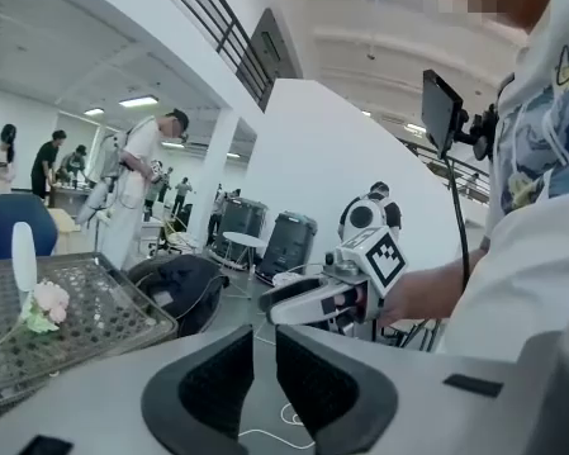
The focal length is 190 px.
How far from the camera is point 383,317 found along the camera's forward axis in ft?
0.788

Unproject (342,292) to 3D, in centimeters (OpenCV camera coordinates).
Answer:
(7.0, 7.6, 21.8)

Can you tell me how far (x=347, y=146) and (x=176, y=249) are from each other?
3.651 m

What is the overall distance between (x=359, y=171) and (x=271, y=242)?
200.1cm

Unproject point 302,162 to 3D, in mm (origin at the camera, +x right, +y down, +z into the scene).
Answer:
(332, -1173, 3392)

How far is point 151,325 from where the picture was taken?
443mm

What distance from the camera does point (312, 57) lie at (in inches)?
174.67

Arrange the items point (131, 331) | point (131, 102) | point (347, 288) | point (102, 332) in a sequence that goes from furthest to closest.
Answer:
point (131, 102) > point (131, 331) > point (102, 332) > point (347, 288)

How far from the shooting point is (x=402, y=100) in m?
4.963

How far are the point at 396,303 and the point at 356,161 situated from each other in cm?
347.1

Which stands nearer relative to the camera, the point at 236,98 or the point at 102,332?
the point at 102,332

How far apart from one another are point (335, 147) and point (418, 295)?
3493 millimetres

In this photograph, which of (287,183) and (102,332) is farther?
(287,183)

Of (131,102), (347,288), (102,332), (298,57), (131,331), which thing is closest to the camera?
(347,288)

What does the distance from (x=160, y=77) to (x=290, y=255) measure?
3.450 meters

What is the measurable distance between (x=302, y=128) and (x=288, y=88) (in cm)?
100.0

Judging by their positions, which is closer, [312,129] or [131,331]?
[131,331]

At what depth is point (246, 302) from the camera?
206.0cm

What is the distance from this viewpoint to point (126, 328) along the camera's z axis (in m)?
0.385

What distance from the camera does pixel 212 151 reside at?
9.067 ft

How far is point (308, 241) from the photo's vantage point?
8.815 feet

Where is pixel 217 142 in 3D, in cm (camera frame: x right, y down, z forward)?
(-103.1, -134.6, 274.7)

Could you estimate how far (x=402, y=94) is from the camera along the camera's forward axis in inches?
189.79
